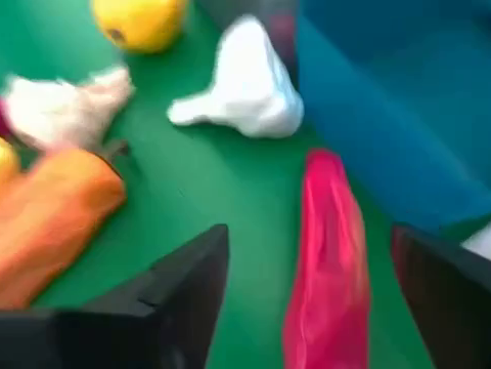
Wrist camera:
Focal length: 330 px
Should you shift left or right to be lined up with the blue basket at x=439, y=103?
Right.
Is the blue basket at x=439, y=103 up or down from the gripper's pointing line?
Up.
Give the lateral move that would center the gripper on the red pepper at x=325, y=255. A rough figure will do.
9 mm to the right.
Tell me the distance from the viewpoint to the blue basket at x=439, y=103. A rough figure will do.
229 mm.
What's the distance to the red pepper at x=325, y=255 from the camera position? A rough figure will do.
129 mm.
